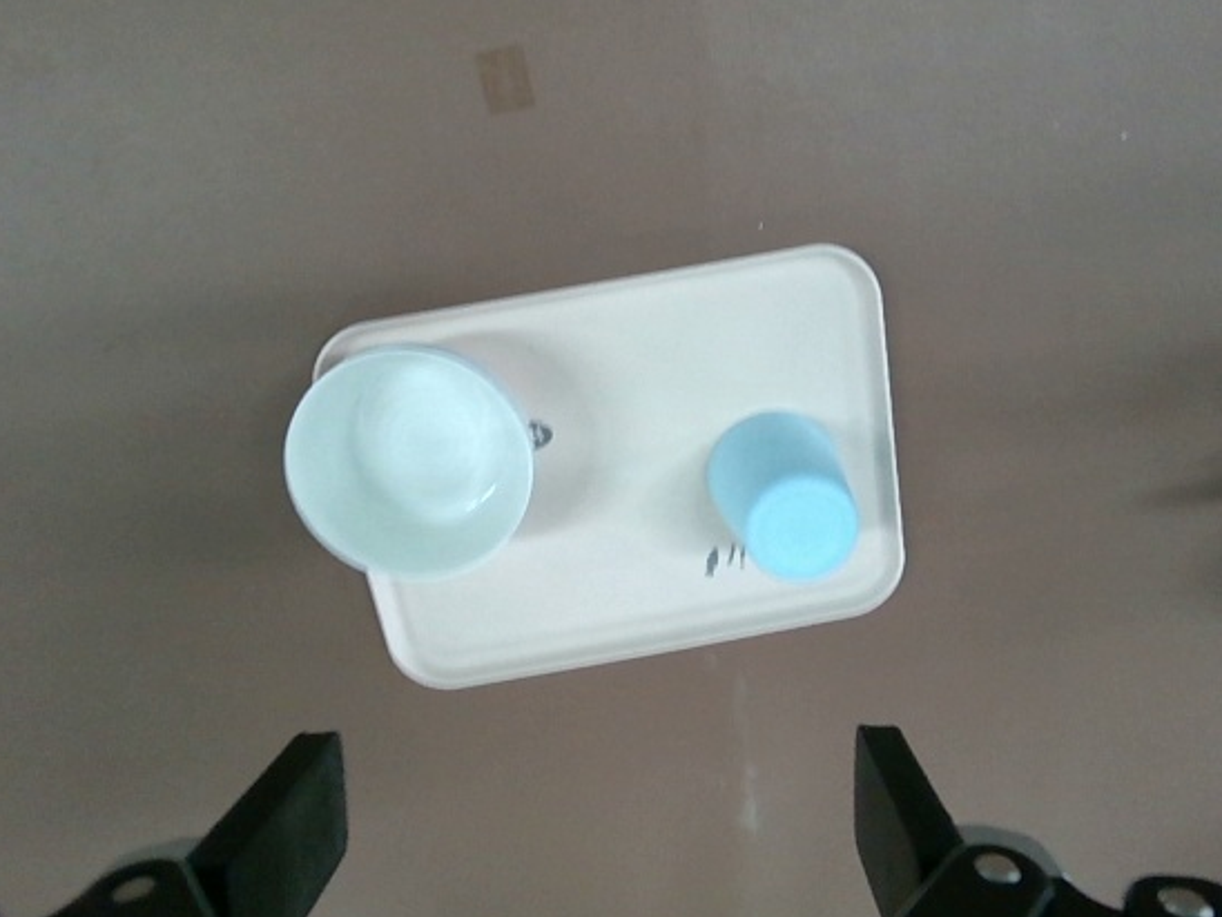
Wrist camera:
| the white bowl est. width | 12cm |
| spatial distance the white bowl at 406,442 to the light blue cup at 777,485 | 20cm |
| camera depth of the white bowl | 46cm |
